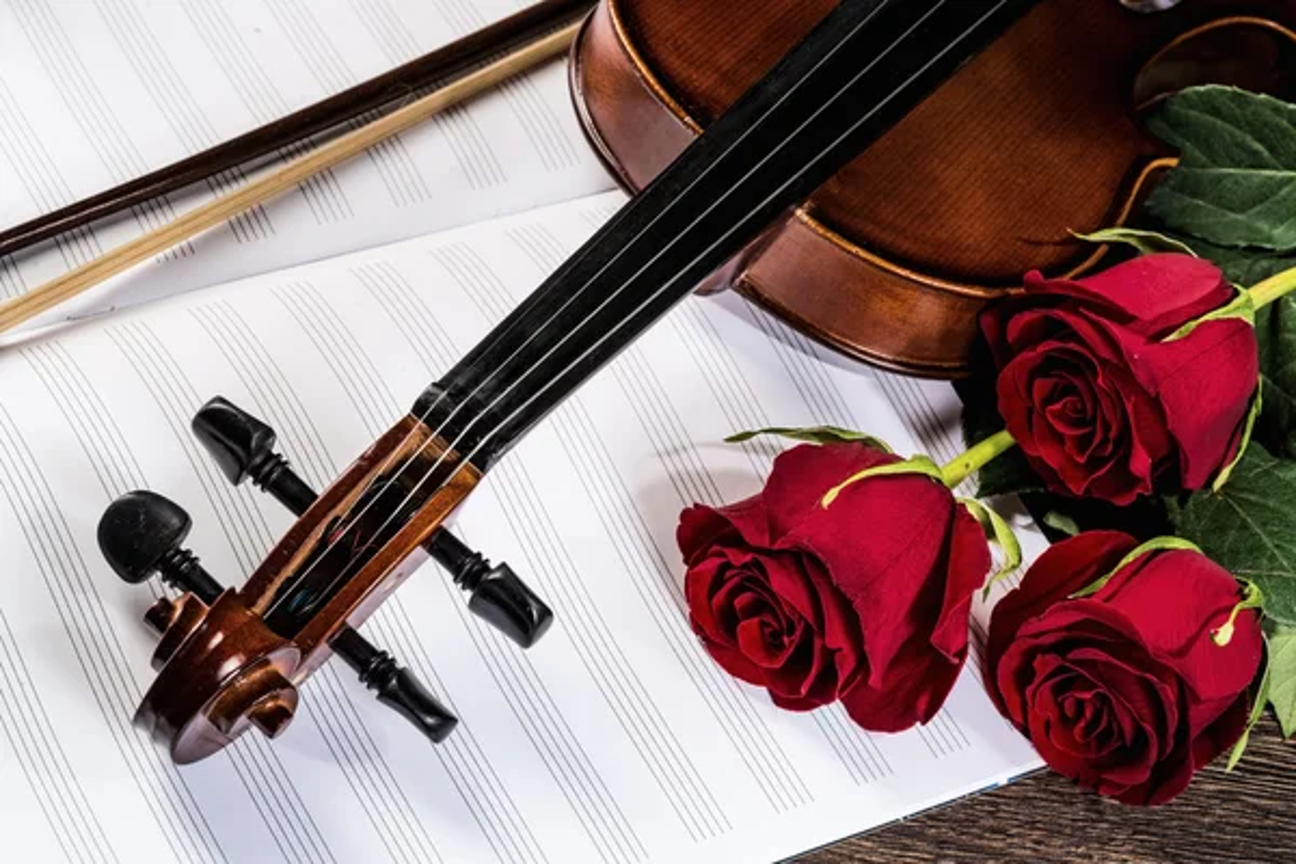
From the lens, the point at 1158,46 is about 63.0 centimetres away.
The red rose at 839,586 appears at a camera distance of 48.5 centimetres.
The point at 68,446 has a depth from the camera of 52.3 centimetres.
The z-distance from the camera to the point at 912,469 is 50.3 centimetres.
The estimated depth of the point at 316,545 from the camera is 47.3 centimetres.
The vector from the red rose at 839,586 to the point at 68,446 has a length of 16.7 centimetres.
